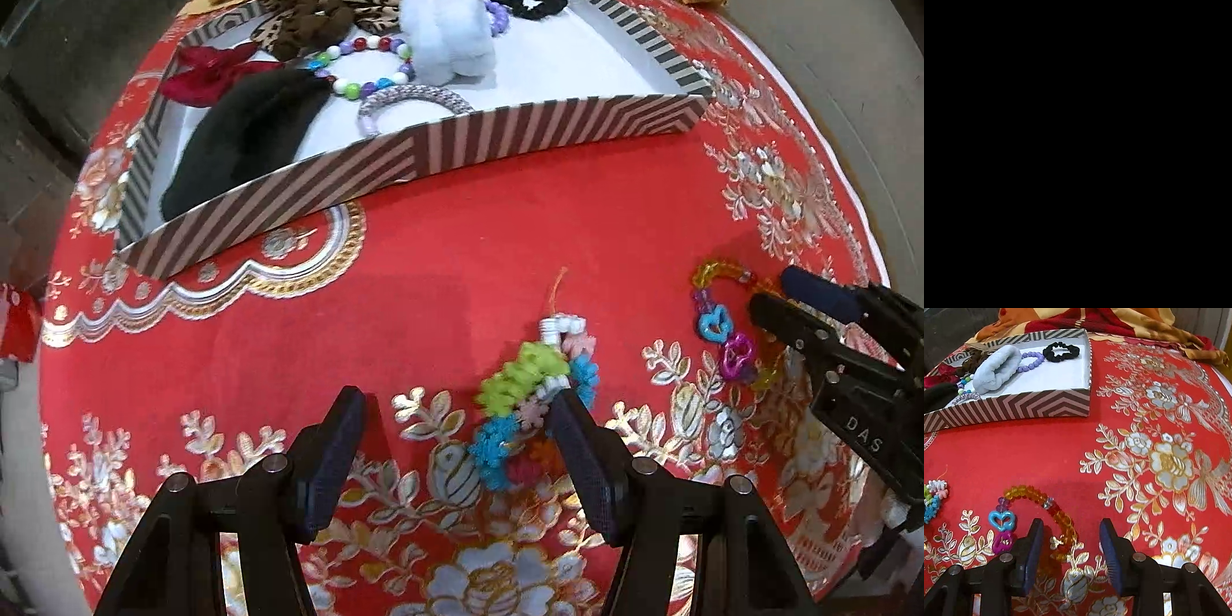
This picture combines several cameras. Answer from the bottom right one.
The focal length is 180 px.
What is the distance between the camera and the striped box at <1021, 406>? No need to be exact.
17 centimetres
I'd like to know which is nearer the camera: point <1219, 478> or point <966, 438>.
Point <1219, 478>
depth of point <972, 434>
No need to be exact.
18 centimetres
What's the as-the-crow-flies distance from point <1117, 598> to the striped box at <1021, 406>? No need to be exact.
19 centimetres
